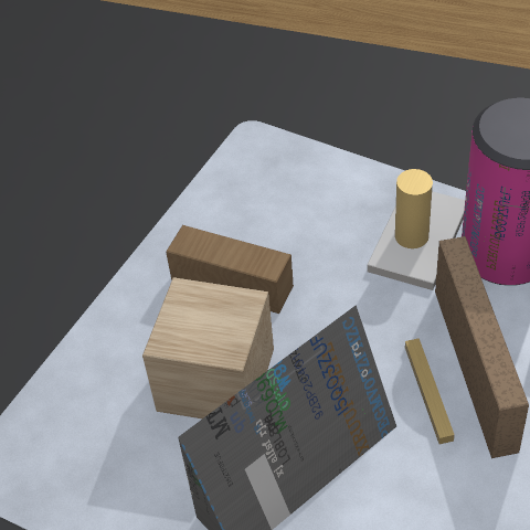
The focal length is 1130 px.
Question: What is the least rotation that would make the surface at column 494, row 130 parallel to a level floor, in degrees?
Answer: 0

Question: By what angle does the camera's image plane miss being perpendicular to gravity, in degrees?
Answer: 41

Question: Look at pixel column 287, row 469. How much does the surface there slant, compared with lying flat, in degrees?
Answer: 68

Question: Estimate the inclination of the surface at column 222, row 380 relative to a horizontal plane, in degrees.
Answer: 90

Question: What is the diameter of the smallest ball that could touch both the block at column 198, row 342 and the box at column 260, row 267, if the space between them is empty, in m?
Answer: 0.03

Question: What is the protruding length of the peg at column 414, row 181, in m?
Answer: 0.06

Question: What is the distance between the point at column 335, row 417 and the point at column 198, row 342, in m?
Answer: 0.09

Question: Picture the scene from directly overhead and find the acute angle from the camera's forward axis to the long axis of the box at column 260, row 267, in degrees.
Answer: 63

